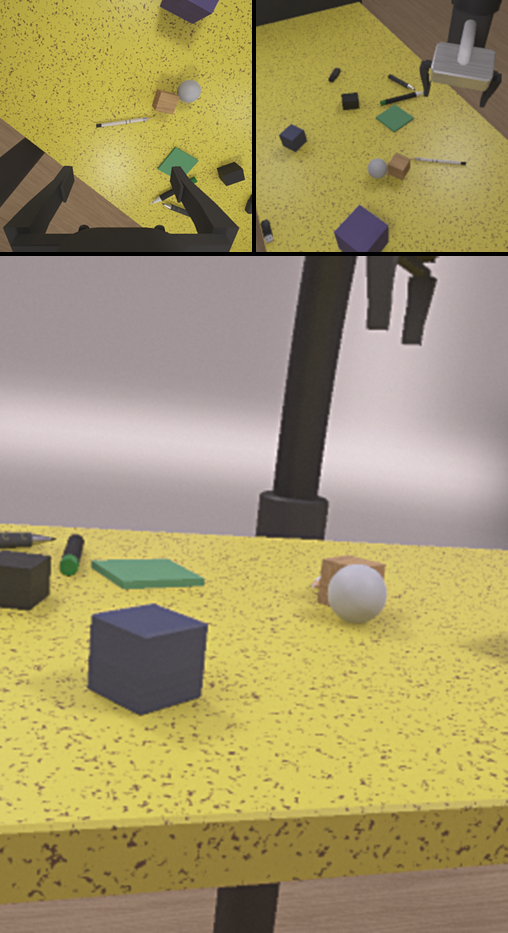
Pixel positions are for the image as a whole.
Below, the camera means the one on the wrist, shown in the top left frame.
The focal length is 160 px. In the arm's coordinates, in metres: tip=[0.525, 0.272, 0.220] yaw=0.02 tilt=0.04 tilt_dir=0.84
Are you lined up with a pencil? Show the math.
Pencil: at (122, 122)
Going straight down, the gripper lands at: (120, 109)
Error right in the image: about 0.006 m
Error up in the image: about -0.024 m
Image right, in the arm's axes = (cos(yaw), sin(yaw)) = (cos(0.02), sin(0.02)) = (1.000, 0.020)
Image up, in the arm's axes = (-sin(yaw), cos(yaw)) = (-0.020, 1.000)
Move = error right * image right + error up * image up = 0.006 * (1.000, 0.020) + (-0.024) * (-0.020, 1.000) = (0.006, -0.024) m
Goal = tip + move = (0.525, 0.272) + (0.006, -0.024) = (0.531, 0.248) m
Distance to move = sqrt(0.006^2 + (-0.024)^2) = 0.025 m
Lined up (within 0.02 m)? 0.025 >= 0.02, so no
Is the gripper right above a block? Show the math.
Block: at (165, 101)
Going straight down, the gripper lands at: (120, 109)
Error right in the image: about 0.077 m
Error up in the image: about 0.023 m
Image right, in the arm's axes = (cos(yaw), sin(yaw)) = (cos(0.02), sin(0.02)) = (1.000, 0.020)
Image up, in the arm's axes = (-sin(yaw), cos(yaw)) = (-0.020, 1.000)
Move = error right * image right + error up * image up = 0.077 * (1.000, 0.020) + 0.023 * (-0.020, 1.000) = (0.077, 0.025) m
Goal = tip + move = (0.525, 0.272) + (0.077, 0.025) = (0.602, 0.297) m
Distance to move = sqrt(0.077^2 + 0.025^2) = 0.081 m
Lined up (within 0.02 m)? 0.081 >= 0.02, so no
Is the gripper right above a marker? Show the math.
Marker: at (170, 192)
Going straight down, the gripper lands at: (120, 109)
Error right in the image: about 0.118 m
Error up in the image: about -0.198 m
Image right, in the arm's axes = (cos(yaw), sin(yaw)) = (cos(0.02), sin(0.02)) = (1.000, 0.020)
Image up, in the arm's axes = (-sin(yaw), cos(yaw)) = (-0.020, 1.000)
Move = error right * image right + error up * image up = 0.118 * (1.000, 0.020) + (-0.198) * (-0.020, 1.000) = (0.122, -0.196) m
Goal = tip + move = (0.525, 0.272) + (0.122, -0.196) = (0.647, 0.076) m
Distance to move = sqrt(0.122^2 + (-0.196)^2) = 0.231 m
Lined up (within 0.02 m)? 0.231 >= 0.02, so no
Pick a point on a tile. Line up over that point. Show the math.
Tile: at (178, 160)
Going straight down, the gripper lands at: (120, 109)
Error right in the image: about 0.127 m
Error up in the image: about -0.113 m
Image right, in the arm's axes = (cos(yaw), sin(yaw)) = (cos(0.02), sin(0.02)) = (1.000, 0.020)
Image up, in the arm's axes = (-sin(yaw), cos(yaw)) = (-0.020, 1.000)
Move = error right * image right + error up * image up = 0.127 * (1.000, 0.020) + (-0.113) * (-0.020, 1.000) = (0.129, -0.110) m
Goal = tip + move = (0.525, 0.272) + (0.129, -0.110) = (0.654, 0.162) m
Distance to move = sqrt(0.129^2 + (-0.110)^2) = 0.170 m
Lined up already (within 0.02 m)? 0.170 >= 0.02, so no
